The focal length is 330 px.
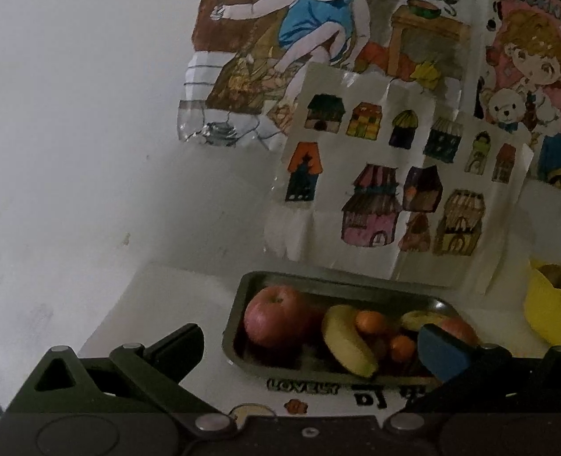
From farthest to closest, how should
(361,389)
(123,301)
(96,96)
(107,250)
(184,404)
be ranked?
(107,250) > (96,96) > (123,301) > (361,389) > (184,404)

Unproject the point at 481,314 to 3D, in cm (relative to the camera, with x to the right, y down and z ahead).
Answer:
(32.3, 13.7, 45.4)

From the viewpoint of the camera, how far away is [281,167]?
1.403 ft

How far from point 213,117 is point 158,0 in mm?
202

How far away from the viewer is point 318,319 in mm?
334

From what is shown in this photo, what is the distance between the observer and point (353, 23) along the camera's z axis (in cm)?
37.3

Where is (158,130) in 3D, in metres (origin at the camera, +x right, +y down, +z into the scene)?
(-0.165, -0.131, 0.415)

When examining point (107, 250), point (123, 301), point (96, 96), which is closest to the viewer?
point (123, 301)

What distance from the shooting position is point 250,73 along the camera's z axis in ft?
1.298

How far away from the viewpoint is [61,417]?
5.0 centimetres

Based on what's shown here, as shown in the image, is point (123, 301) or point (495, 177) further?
point (495, 177)

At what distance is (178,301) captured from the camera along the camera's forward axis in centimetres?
38.1

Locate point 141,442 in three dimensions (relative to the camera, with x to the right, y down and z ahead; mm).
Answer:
(-27, 39, 49)

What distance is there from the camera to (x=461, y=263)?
0.456 metres

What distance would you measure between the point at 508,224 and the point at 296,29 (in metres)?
0.433

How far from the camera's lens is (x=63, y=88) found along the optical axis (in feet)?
1.294

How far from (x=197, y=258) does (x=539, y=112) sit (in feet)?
1.921

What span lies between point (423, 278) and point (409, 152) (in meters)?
0.187

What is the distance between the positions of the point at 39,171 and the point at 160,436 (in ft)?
1.775

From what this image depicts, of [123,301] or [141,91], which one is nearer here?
[123,301]

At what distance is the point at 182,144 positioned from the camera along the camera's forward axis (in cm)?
42.1

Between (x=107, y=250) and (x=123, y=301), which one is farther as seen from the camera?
(x=107, y=250)
